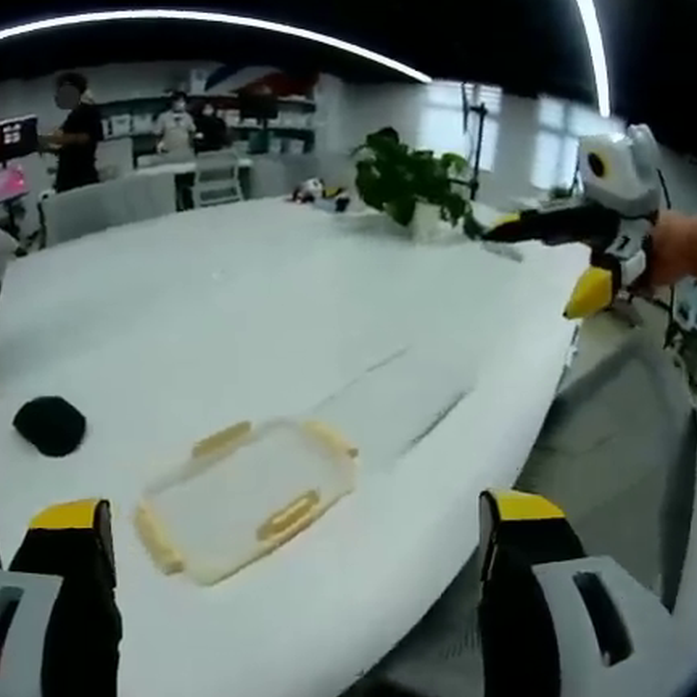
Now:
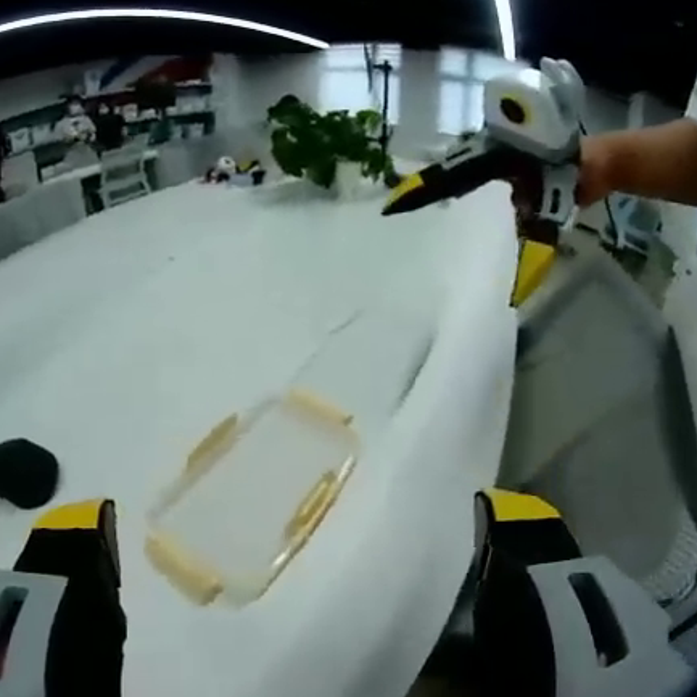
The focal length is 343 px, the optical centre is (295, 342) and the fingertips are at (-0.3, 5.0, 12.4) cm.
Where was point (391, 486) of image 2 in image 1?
[374, 521]
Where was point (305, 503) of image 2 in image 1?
[281, 513]
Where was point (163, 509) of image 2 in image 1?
[160, 488]
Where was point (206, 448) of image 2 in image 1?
[214, 444]
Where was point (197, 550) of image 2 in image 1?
[175, 530]
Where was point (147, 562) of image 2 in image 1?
[133, 527]
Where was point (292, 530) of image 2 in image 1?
[262, 534]
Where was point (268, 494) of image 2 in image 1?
[255, 499]
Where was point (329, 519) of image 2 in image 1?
[304, 535]
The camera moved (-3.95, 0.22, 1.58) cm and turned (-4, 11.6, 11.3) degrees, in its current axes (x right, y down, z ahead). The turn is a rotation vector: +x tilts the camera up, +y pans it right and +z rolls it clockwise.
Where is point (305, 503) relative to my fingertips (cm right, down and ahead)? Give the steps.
In image 1: (281, 513)
Lens distortion: large, but it has little effect on this depth
With the camera's turn undone = (281, 513) rotated by (4, -11.6, -11.3) degrees = (243, 493)
Shift in x = 243 - 305 = -62 px
Pixels from centre = 243 - 295 = -52 px
Depth = (focal length * move right - pixels from centre * move ahead) / shift = (343 * (-3.95) - (-52) * 1.58) / (-62) = (-1354.85 - (-82.16)) / (-62) = -1272.69 / (-62) = 20.5 cm
Right of the camera: about 0.6 cm
Down from the camera: about 10.4 cm
From the fingertips = (right, down, depth) - fingertips = (0.6, 10.4, 20.5) - (-0.3, 5.0, 12.4) = (0.9, 5.4, 8.1) cm
Would closing now pinch that exact spot? no
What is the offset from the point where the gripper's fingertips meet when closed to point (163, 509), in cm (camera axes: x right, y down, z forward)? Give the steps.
In image 1: (160, 488)
Lens distortion: too large to triangulate
Depth by eye: about 23.7 cm
Right of the camera: about -10.6 cm
Down from the camera: about 13.4 cm
From the fingertips = (right, down, depth) - fingertips = (-10.6, 13.4, 23.7) - (-0.3, 5.0, 12.4) = (-10.3, 8.4, 11.3) cm
Would closing now pinch that exact spot? no
